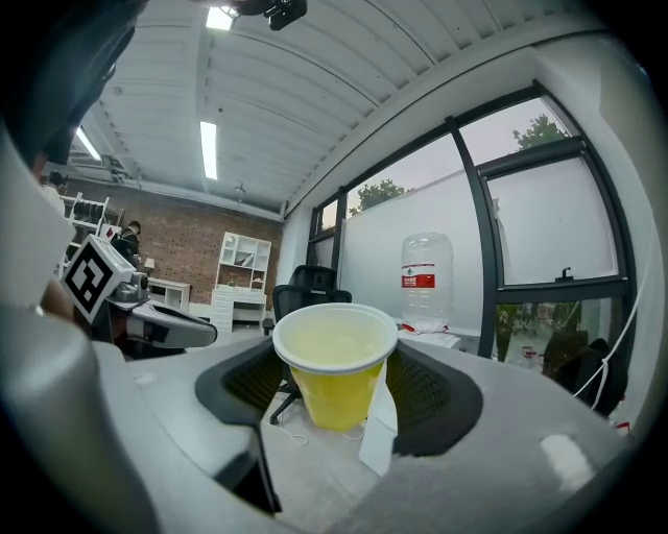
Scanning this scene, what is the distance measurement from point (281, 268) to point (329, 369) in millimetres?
3309

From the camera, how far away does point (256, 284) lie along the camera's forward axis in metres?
3.13

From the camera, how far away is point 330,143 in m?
1.72

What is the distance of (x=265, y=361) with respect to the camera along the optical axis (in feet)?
0.22

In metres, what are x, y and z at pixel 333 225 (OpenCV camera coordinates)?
(-0.008, -0.599, 2.351)

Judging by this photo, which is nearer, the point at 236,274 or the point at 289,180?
the point at 289,180

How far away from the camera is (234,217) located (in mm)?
2986

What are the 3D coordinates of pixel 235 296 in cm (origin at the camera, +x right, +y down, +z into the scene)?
(-180.5, 57.8, 259.3)

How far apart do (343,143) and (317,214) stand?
1.41 m

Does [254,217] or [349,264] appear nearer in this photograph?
[349,264]

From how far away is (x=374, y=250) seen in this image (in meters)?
1.62

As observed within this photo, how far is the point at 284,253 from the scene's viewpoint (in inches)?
124.28

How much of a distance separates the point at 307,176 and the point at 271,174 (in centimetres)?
61.2

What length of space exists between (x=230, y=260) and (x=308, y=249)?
1626 millimetres

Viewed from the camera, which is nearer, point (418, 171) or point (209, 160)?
point (418, 171)

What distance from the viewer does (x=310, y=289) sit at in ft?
2.97

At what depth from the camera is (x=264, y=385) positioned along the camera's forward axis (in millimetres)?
63
